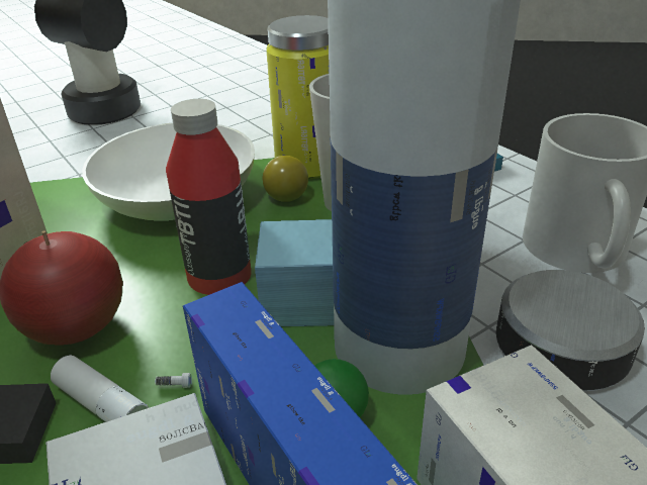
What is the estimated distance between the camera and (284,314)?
16.82 inches

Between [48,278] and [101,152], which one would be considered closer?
[48,278]

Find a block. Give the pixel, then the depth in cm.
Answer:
(296, 272), 40.5 cm

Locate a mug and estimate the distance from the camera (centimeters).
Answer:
[589,190], 43.9 centimeters

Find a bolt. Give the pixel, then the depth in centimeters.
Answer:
[175, 380], 38.6 centimeters

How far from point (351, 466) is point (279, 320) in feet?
0.643

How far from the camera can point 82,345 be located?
0.424 m

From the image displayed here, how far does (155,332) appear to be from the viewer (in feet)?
1.418

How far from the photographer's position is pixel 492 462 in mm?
259

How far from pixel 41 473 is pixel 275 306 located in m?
0.174

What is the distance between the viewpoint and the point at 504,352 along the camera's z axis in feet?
1.319

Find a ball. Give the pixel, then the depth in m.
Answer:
(285, 178), 0.545 m

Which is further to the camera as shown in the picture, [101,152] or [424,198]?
[101,152]

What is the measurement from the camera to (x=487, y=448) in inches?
10.42

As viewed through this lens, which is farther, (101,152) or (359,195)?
(101,152)

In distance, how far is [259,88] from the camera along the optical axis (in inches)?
32.04

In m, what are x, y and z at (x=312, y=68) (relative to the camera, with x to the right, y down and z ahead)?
(-0.009, -0.153, 0.537)

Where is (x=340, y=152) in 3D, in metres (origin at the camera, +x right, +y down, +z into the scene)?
(0.008, -0.046, 0.312)

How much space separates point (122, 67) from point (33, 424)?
67.7cm

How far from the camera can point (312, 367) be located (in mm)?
285

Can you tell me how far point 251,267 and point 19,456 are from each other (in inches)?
8.46
